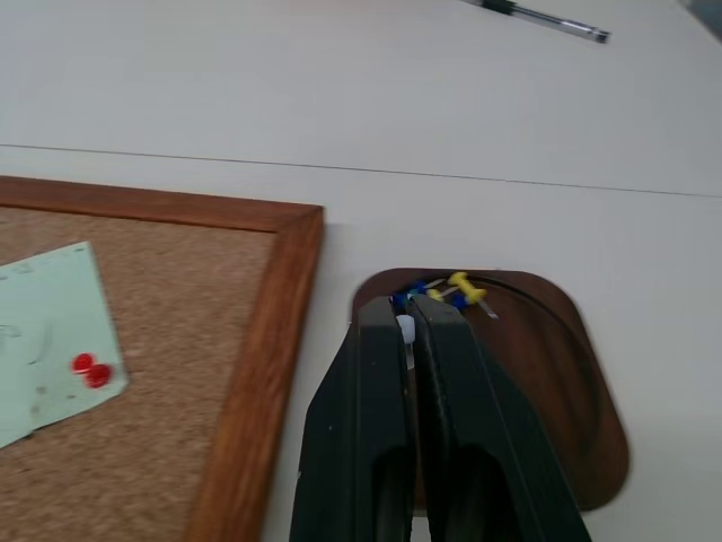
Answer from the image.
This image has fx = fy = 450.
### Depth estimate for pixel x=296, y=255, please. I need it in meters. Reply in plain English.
From where the picture was taken, pixel x=296, y=255 is about 0.180 m away.

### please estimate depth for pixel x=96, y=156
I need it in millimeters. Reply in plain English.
Pixel x=96, y=156 sits 238 mm from the camera.

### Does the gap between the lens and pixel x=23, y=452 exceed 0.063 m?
Yes

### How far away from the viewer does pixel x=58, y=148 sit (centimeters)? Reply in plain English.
Along the camera's viewing axis, pixel x=58, y=148 is 24.0 cm out.

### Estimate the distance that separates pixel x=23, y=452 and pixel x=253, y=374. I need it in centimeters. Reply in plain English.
Pixel x=253, y=374 lies at a distance from pixel x=23, y=452 of about 7.0 cm.

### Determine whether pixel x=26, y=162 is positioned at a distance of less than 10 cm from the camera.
No

